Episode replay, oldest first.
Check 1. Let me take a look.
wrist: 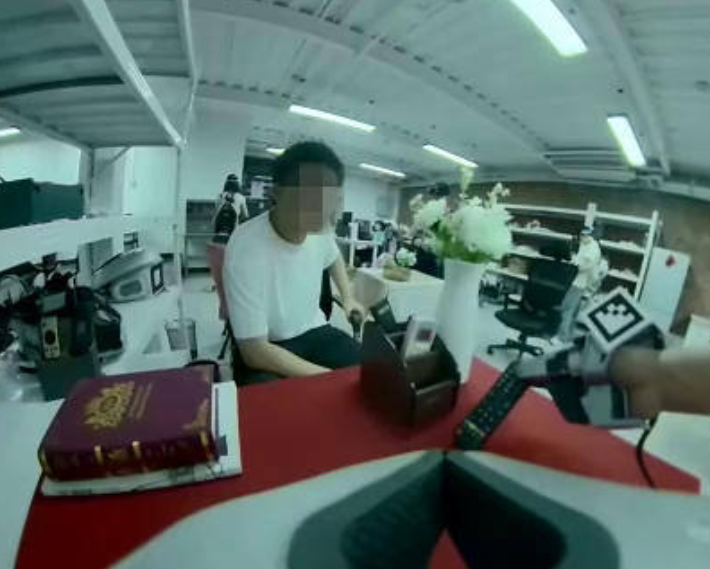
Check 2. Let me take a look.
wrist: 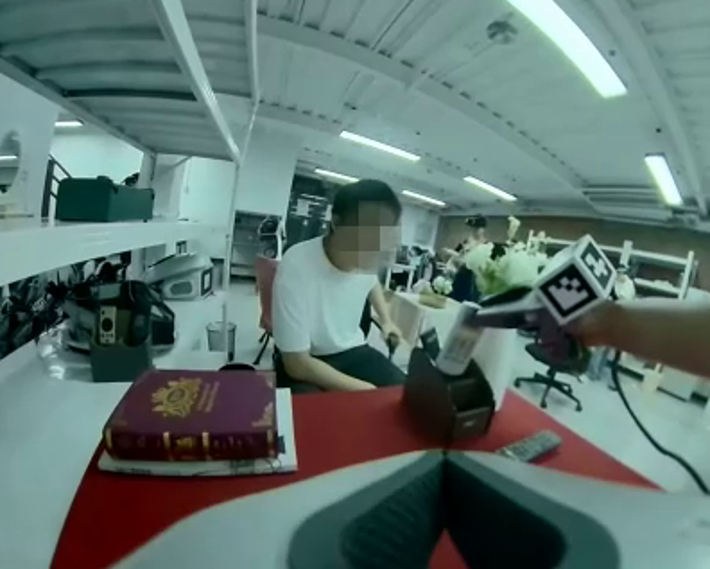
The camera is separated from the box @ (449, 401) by 37.5 cm.
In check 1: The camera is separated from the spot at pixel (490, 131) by 362.6 cm.
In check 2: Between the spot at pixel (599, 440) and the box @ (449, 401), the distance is 204.9 cm.
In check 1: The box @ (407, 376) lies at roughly 36.1 cm from the camera.
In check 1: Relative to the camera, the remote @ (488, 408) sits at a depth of 30.8 cm.
